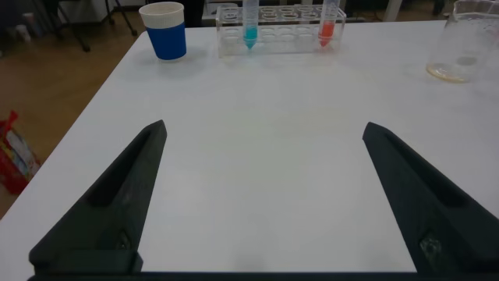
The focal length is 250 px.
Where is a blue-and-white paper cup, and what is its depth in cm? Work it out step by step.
Position in the image: (170, 41)
Endpoints: (148, 32), (184, 30)
Span in the image = √((184 − 148)² + (32 − 30)²) = 36 px
Actual span ≈ 6.2 cm
Distance from the camera = focal length × actual span ÷ span in the image = 250 × 6.2 ÷ 36 = 43.1 cm
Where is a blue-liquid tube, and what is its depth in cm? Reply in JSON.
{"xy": [250, 12], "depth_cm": 45.1}
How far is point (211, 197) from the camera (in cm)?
26.5
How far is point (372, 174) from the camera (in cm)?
28.1
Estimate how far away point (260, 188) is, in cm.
27.1
